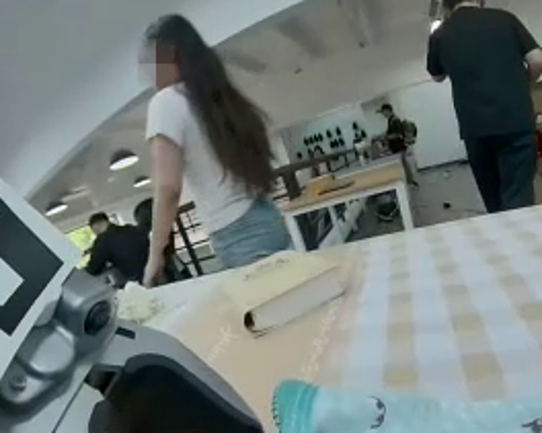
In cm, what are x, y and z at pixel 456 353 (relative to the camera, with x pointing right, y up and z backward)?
(18.1, -12.7, -24.7)

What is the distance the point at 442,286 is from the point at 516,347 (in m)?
0.160

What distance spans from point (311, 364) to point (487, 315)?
0.687 feet

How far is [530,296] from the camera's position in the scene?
10.91 inches

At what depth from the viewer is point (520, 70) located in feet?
4.144

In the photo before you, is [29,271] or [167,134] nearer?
[29,271]

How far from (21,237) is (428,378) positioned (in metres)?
0.309

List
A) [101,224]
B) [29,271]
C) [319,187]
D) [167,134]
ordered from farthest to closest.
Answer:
[101,224]
[319,187]
[167,134]
[29,271]

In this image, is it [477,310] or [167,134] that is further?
[167,134]

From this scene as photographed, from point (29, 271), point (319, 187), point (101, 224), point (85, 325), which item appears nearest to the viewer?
point (29, 271)

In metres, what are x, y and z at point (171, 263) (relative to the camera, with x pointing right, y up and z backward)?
(-0.832, -0.372, -2.510)

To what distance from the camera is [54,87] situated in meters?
3.426

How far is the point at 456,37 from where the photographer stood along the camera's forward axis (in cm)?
138.4

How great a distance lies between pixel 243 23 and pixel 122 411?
314.6 cm

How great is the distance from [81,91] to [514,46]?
3.996m

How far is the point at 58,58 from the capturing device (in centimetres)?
327.5

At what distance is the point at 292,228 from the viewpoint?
6.976 ft

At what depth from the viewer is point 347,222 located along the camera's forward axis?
12.876 ft

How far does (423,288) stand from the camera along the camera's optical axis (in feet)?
1.278

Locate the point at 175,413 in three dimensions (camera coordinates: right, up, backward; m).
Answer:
(-0.061, -0.116, -0.158)

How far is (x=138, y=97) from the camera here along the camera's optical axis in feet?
10.505

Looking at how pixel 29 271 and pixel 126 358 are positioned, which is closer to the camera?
pixel 29 271

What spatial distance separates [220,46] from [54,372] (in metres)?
3.273
